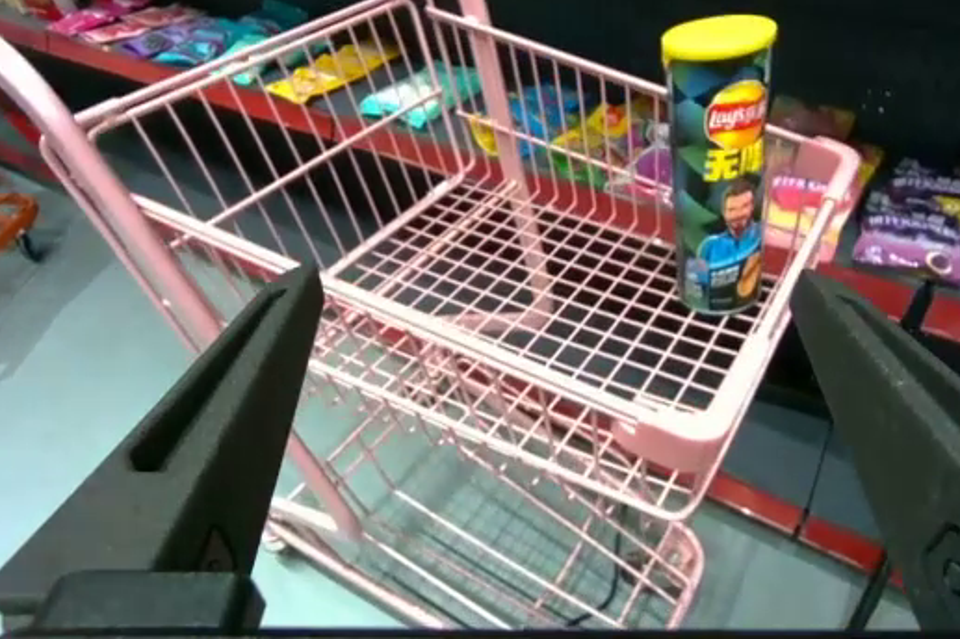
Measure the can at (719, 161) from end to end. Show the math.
Physical span ≈ 20.6 cm
Endpoints: (719, 17), (719, 312)
Span in pixels = 312 - 17 = 295 px
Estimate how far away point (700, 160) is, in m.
0.399
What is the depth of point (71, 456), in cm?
118.2
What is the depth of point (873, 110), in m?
0.814
